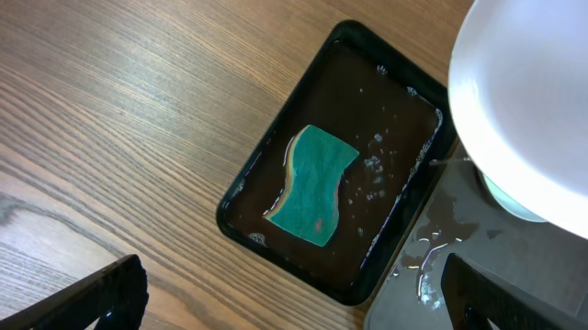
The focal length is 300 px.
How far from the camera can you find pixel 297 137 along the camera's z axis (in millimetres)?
320

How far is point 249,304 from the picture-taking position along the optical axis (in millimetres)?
329

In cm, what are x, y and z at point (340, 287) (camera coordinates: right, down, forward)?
(5.4, 14.2, 34.5)

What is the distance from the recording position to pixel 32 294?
29.2cm

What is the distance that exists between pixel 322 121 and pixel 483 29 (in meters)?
0.202

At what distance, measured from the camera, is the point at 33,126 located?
0.982 ft

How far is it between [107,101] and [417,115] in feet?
1.171

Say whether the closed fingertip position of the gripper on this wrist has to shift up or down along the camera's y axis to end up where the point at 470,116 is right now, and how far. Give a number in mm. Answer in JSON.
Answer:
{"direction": "up", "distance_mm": 64}

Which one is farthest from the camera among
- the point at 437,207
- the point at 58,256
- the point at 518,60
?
the point at 437,207

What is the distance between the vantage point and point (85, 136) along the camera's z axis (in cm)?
30.7

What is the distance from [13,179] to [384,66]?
0.416m

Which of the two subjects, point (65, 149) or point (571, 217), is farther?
point (65, 149)

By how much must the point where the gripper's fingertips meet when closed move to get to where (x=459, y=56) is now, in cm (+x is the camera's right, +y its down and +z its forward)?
(9.8, -9.8, 7.8)

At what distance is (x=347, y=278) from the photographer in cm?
34.8

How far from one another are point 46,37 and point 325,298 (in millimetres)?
413

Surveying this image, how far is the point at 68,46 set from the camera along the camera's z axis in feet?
1.013

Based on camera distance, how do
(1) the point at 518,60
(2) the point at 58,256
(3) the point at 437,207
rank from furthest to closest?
(3) the point at 437,207 > (2) the point at 58,256 > (1) the point at 518,60

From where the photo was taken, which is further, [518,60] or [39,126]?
[39,126]

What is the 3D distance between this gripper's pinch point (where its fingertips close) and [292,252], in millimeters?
251

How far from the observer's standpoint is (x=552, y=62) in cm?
16.0

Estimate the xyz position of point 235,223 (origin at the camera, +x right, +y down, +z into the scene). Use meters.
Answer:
(-0.064, 0.063, 0.328)

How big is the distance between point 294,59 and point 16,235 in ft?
1.124

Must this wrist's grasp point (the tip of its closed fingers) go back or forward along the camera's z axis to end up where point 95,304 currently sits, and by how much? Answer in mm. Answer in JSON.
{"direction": "back", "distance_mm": 22}

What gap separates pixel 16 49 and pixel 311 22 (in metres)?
0.313

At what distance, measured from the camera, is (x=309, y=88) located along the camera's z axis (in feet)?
1.146

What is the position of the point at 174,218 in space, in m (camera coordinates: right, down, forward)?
(-0.129, 0.057, 0.319)
